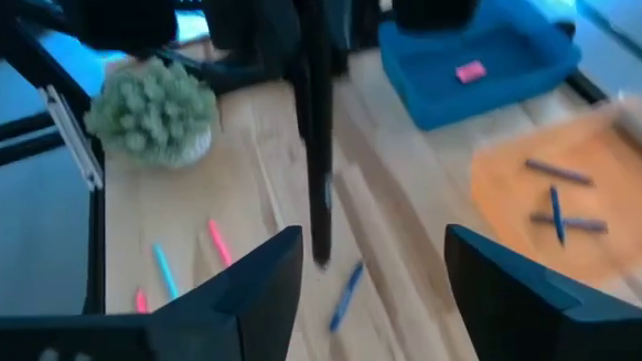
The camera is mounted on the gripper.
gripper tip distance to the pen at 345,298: 333 mm
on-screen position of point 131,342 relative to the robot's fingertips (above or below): below
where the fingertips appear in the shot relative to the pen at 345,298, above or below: above
